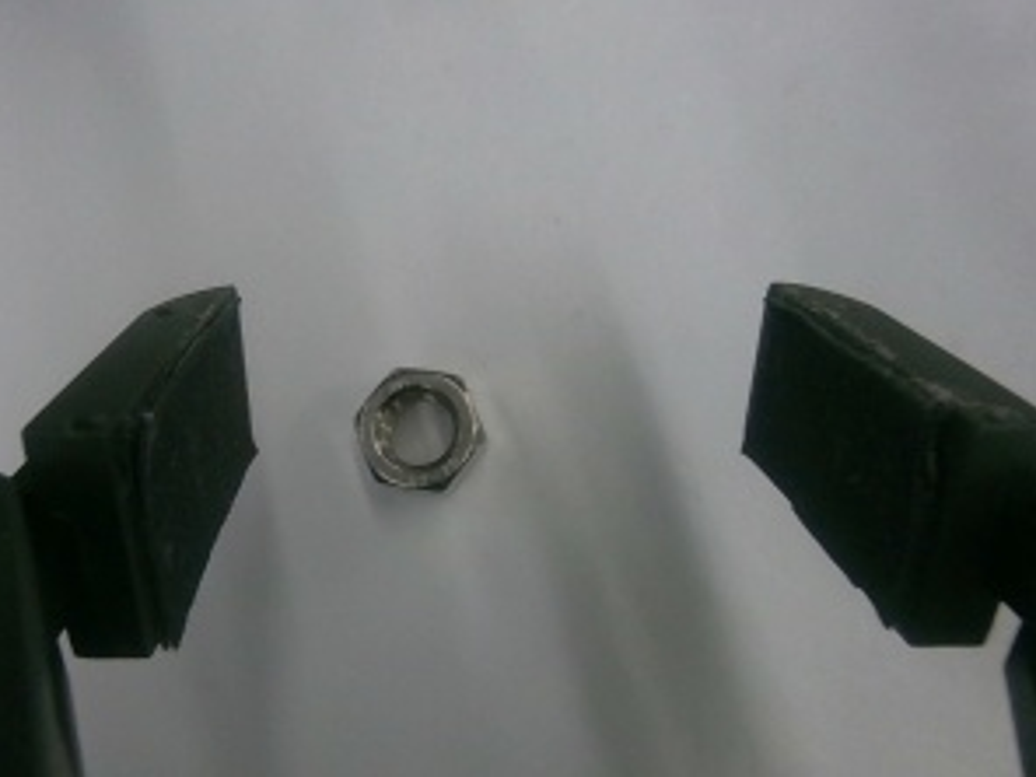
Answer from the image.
Teleop here, how wide is the small steel hex nut at (414, 383) so I can set the jaws, in centimetres? Leave out the unit. Answer: 2.1
